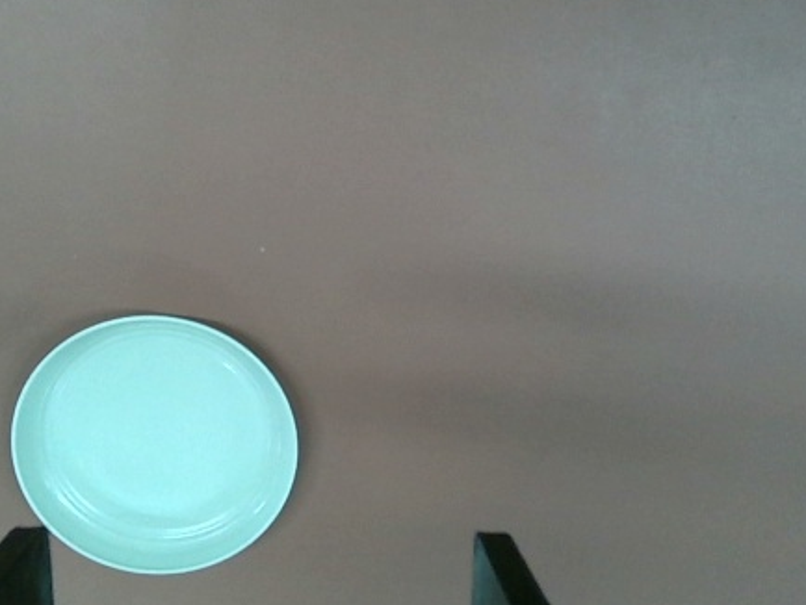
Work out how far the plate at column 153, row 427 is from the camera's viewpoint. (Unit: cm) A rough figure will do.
about 52 centimetres
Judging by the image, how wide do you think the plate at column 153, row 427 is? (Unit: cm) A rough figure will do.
about 20 centimetres
